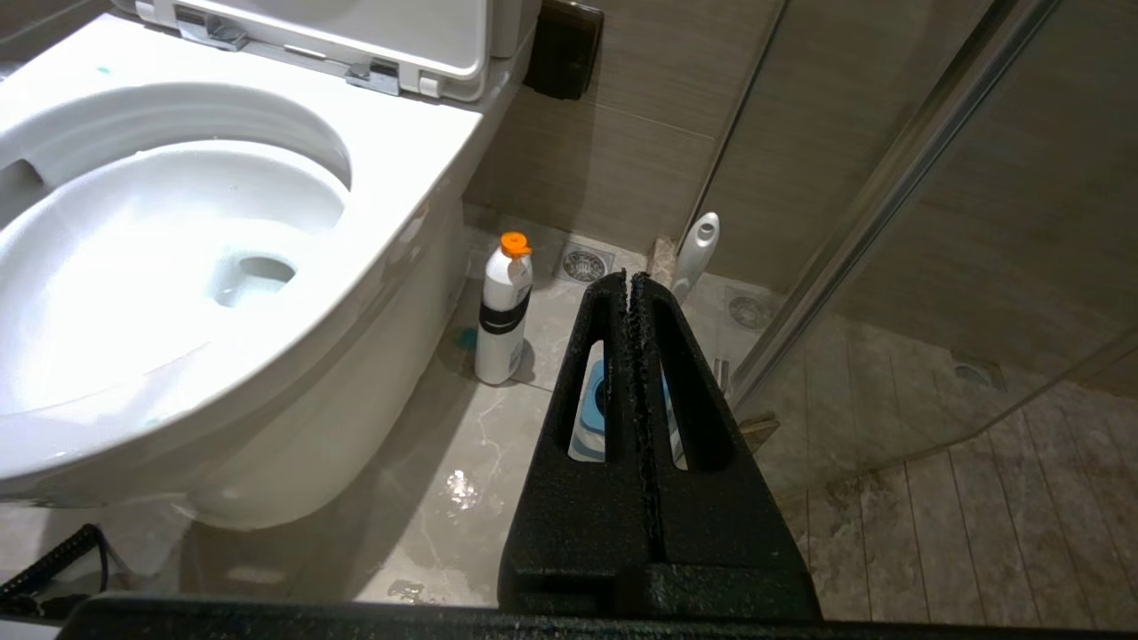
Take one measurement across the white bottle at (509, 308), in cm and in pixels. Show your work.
True span ≈ 6.4 cm
Edges: (480, 304), (527, 311)
Span in pixels = sqrt((527 - 480)^2 + (311 - 304)^2) = 48 px
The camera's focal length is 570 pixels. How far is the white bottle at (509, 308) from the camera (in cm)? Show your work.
Distance from the camera = focal length * true span / span in pixels = 570 * 6.4 / 48 = 76.0 cm
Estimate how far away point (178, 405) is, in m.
0.359
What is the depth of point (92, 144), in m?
0.542
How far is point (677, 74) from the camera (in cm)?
85.1
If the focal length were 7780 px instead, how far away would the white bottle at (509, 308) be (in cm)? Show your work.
Distance from the camera = focal length * true span / span in pixels = 7780 * 6.4 / 48 = 1037.3 cm
